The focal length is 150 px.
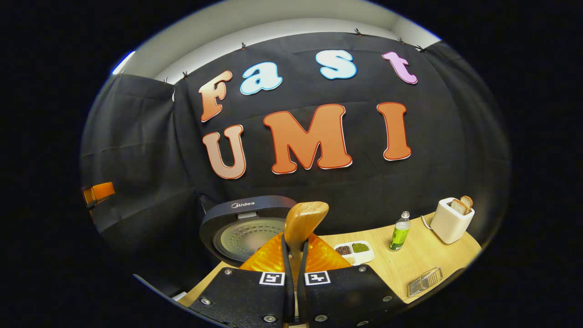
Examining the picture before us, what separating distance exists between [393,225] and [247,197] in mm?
831

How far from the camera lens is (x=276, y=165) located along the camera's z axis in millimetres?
691

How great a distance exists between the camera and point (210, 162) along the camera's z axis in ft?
2.809

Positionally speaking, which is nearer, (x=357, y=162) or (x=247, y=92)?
(x=357, y=162)

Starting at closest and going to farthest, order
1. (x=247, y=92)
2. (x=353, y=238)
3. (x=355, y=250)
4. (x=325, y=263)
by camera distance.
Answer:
(x=325, y=263)
(x=355, y=250)
(x=353, y=238)
(x=247, y=92)

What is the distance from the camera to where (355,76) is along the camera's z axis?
1.719 feet

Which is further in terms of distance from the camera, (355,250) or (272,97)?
(272,97)

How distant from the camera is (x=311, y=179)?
664 mm

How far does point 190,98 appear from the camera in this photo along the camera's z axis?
761 mm

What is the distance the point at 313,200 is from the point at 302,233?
59.1cm

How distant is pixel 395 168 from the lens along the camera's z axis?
0.561 metres

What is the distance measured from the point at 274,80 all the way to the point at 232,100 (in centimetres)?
26.4

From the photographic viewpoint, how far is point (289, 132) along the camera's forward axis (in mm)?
644

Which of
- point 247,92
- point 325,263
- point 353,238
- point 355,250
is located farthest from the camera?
point 247,92

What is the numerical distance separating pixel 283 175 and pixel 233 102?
0.535m

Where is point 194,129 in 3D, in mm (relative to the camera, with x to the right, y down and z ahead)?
(-674, -298, 809)

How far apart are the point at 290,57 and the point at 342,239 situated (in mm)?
1099

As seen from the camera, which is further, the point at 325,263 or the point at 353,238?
the point at 353,238

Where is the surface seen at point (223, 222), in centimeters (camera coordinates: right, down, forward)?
(-11.3, 10.4, 20.6)

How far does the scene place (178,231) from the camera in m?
0.616

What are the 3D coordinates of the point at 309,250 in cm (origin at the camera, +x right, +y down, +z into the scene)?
(1.4, 7.6, 10.0)

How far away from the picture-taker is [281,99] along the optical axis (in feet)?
2.057

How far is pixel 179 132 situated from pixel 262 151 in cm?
72.2
